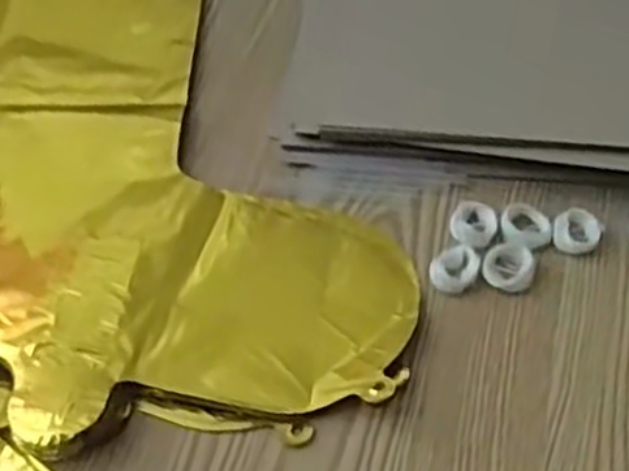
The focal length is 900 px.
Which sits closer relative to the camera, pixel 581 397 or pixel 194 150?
pixel 581 397

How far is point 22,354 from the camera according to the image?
417 mm

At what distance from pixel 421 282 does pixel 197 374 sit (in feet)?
0.38

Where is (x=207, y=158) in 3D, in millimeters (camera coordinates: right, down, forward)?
(-56, -40, 510)

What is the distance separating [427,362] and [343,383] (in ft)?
0.14

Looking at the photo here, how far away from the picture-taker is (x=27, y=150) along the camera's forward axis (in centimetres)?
50.8

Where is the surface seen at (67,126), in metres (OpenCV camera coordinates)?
(-0.130, -0.056, 0.518)

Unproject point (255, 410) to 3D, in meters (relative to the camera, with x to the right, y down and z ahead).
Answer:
(-0.026, 0.077, 0.399)

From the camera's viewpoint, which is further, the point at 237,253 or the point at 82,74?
the point at 82,74

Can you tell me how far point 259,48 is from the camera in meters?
0.57

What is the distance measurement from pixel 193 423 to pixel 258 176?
0.15 metres

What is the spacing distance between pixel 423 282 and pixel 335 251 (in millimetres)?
48

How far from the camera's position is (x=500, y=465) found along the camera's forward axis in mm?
370

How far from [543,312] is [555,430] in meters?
0.07

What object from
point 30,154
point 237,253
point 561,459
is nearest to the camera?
point 561,459

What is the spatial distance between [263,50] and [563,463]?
0.32 m

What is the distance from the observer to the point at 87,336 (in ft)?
1.38

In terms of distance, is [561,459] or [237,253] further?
[237,253]

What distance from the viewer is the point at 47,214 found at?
0.47m

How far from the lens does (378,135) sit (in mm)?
503

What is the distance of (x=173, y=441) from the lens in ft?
1.29

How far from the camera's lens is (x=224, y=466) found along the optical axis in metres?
0.38

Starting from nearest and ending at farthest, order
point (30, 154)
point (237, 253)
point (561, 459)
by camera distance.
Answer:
point (561, 459) → point (237, 253) → point (30, 154)
